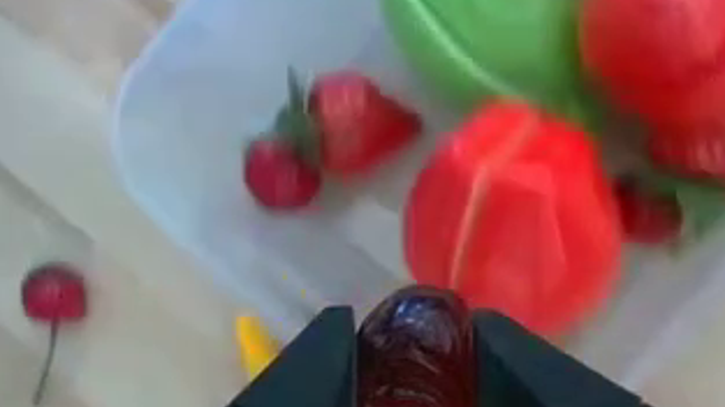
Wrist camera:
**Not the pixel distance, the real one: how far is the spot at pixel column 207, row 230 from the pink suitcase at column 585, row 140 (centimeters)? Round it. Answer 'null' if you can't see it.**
null

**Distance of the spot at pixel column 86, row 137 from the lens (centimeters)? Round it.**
28 cm

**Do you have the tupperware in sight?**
yep

